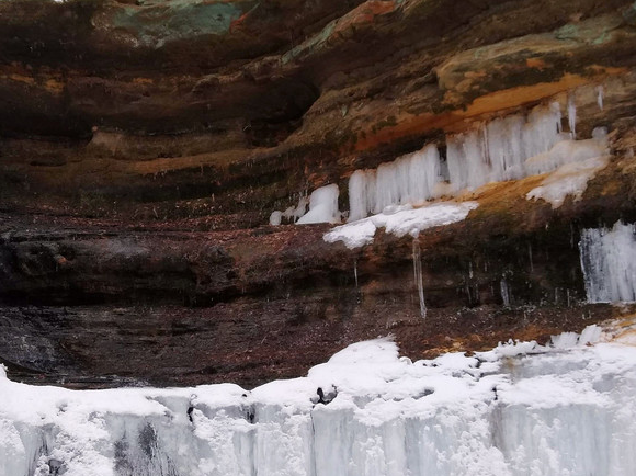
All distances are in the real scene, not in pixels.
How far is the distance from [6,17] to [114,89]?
175 centimetres

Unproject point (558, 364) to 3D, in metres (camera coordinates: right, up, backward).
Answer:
(1.99, -1.06, -7.23)

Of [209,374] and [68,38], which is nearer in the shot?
[209,374]

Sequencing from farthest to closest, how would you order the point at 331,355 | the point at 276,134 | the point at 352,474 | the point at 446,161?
1. the point at 276,134
2. the point at 446,161
3. the point at 331,355
4. the point at 352,474

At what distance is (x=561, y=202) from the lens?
8.50 meters

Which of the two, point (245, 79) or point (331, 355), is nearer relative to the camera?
point (331, 355)

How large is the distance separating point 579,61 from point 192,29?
483cm

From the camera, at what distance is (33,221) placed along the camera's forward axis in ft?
36.7

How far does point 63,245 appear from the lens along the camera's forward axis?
978 cm

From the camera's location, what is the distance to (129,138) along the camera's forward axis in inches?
476

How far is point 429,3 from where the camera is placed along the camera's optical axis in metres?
9.77

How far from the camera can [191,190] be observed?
11962 mm

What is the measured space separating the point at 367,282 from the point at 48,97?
5.56m

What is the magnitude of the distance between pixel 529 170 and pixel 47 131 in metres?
6.86

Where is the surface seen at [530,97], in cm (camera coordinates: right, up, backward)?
(233, 156, -967)

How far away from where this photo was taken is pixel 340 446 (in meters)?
7.11

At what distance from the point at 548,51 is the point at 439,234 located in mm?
2317

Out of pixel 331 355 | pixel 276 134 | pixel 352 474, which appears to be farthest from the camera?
pixel 276 134

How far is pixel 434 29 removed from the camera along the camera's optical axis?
1009 cm

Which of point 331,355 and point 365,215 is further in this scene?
point 365,215

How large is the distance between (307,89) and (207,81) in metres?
1.38

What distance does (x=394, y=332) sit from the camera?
8.65 metres

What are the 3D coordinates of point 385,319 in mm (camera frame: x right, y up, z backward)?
(699, -863, -8937)
